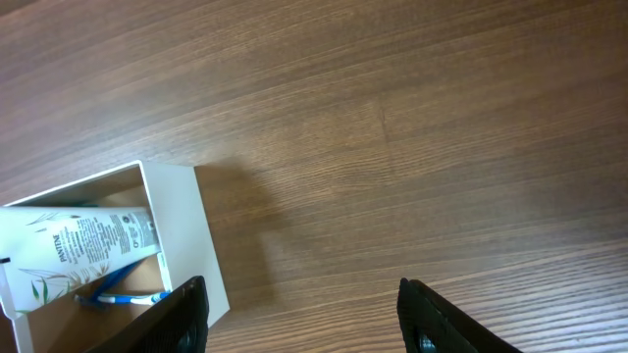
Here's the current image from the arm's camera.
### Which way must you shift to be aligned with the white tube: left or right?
left

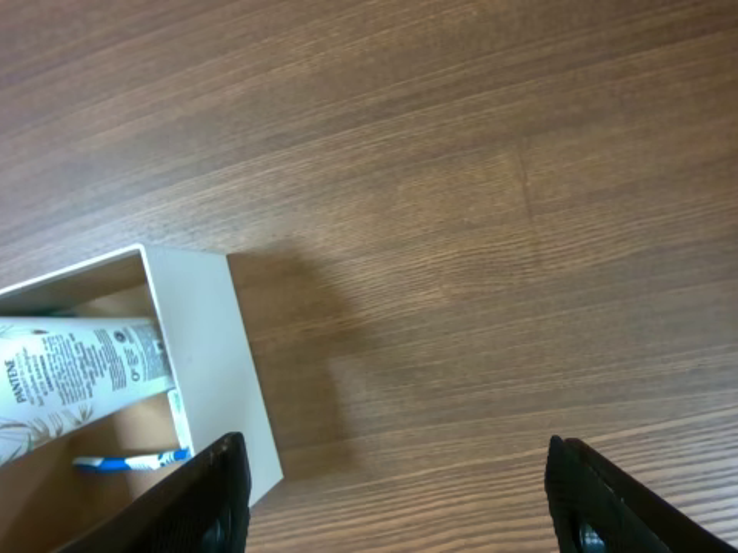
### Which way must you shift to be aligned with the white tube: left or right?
left

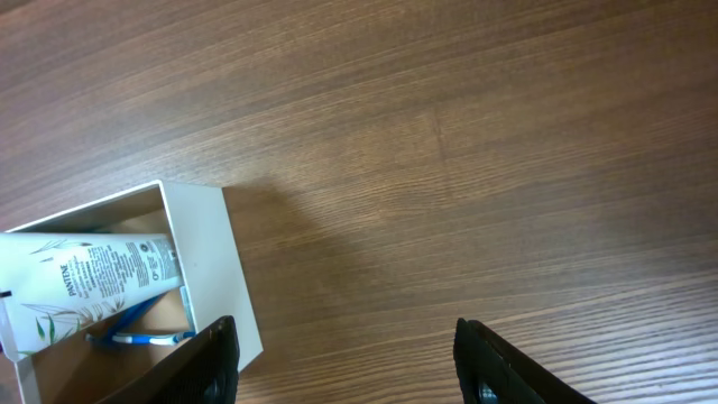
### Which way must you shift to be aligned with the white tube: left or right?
left

